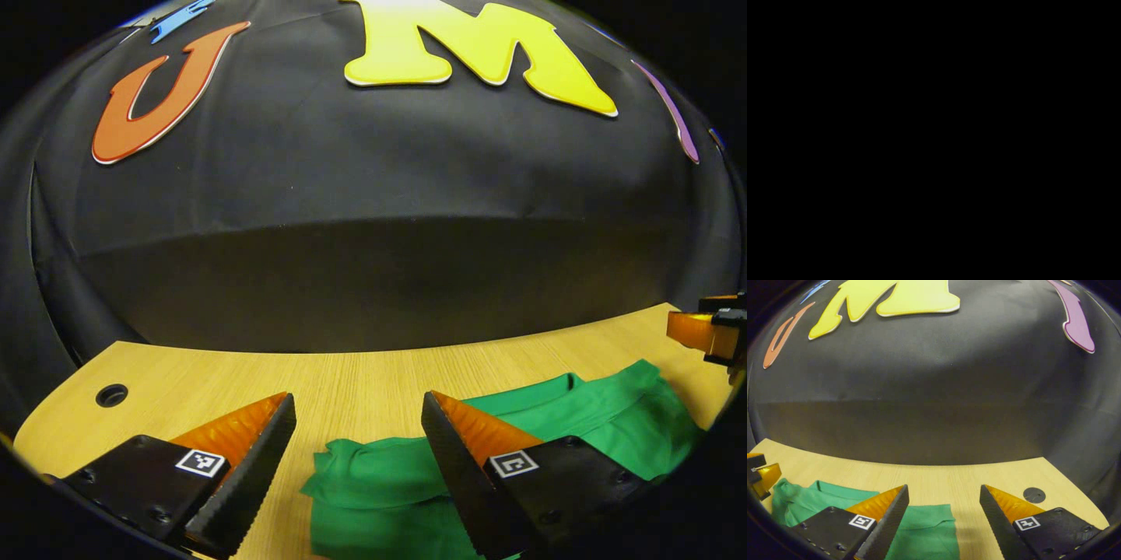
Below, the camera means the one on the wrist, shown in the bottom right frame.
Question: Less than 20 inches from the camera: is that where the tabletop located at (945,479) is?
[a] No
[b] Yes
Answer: [b] Yes

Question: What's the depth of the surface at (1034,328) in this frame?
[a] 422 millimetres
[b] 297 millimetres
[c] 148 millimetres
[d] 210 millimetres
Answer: [c] 148 millimetres

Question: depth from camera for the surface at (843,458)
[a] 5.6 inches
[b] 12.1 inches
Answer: [b] 12.1 inches

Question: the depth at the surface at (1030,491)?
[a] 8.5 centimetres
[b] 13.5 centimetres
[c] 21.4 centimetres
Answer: [c] 21.4 centimetres

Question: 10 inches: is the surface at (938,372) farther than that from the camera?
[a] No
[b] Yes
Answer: [a] No

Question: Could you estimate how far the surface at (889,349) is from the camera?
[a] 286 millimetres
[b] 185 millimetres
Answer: [b] 185 millimetres

